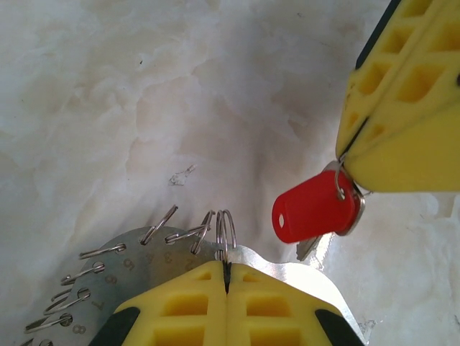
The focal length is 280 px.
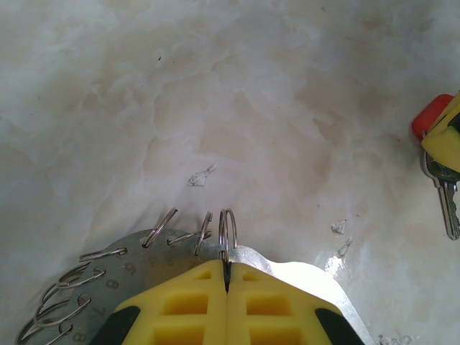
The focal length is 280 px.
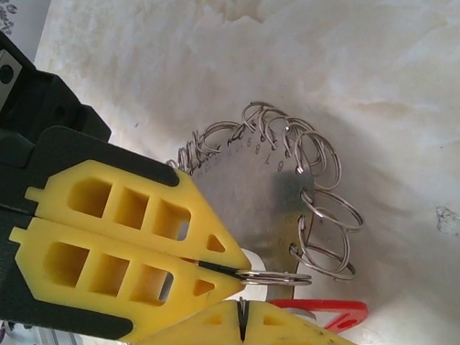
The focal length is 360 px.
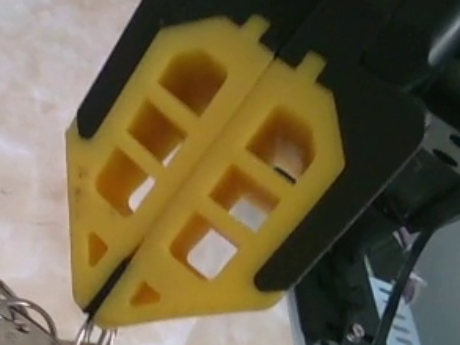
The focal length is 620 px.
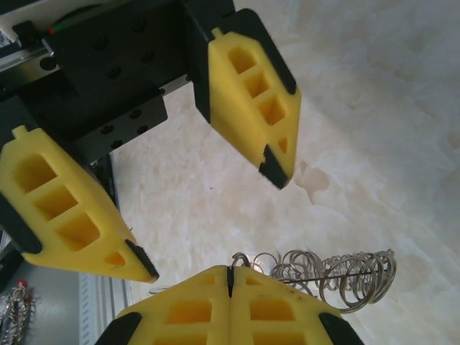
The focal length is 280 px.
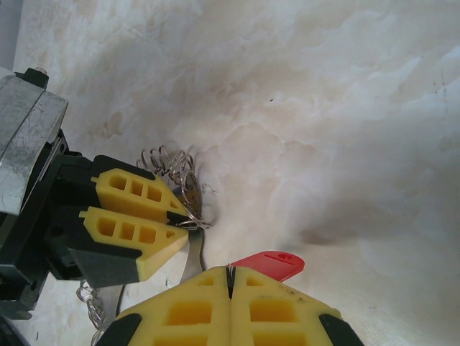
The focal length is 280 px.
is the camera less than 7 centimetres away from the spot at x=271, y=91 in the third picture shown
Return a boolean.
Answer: False
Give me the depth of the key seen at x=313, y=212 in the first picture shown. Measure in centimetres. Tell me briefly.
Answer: Approximately 10.6 centimetres.
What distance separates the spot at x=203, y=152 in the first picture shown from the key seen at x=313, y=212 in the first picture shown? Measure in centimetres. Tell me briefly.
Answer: It comes to 6.8 centimetres.
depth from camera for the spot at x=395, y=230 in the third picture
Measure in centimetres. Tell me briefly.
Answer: 11.9 centimetres.
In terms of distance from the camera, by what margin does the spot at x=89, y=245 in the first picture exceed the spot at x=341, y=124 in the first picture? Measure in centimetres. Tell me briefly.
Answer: Around 2.9 centimetres deeper.
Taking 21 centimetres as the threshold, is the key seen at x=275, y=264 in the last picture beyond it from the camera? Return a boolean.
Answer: False
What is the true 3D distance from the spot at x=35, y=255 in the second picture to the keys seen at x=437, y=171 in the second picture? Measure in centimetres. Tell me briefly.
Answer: Looks like 20.5 centimetres.
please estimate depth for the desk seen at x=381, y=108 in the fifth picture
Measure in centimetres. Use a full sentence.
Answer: The desk seen at x=381, y=108 in the fifth picture sits about 24.2 centimetres away.
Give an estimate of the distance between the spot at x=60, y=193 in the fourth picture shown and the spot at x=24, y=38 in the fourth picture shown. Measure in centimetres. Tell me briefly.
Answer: They're about 13.2 centimetres apart.
